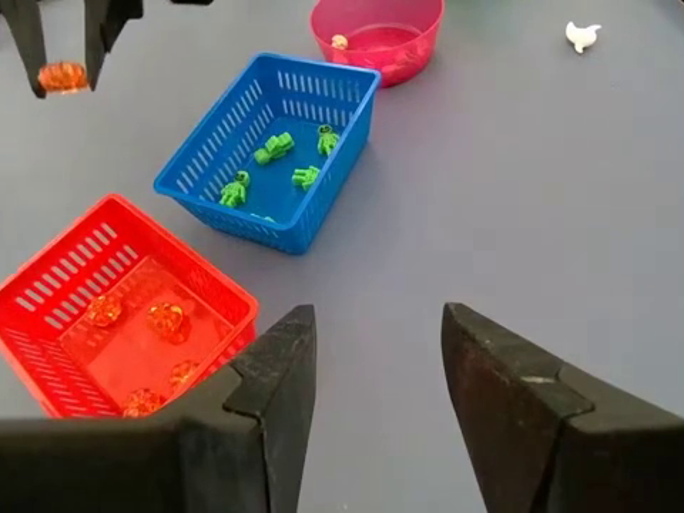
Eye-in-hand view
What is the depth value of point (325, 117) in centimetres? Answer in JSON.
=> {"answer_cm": 39.0}
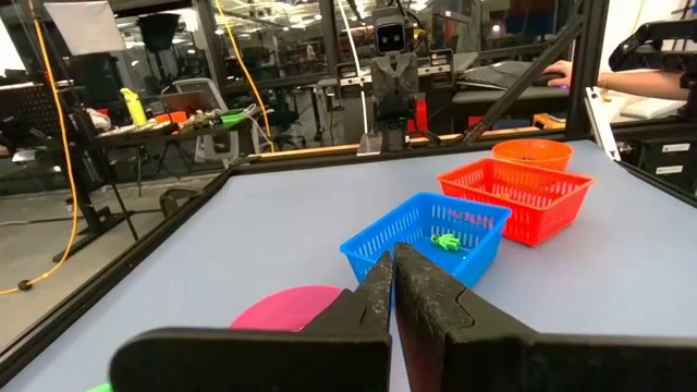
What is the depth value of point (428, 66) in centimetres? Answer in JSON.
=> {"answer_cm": 54.3}
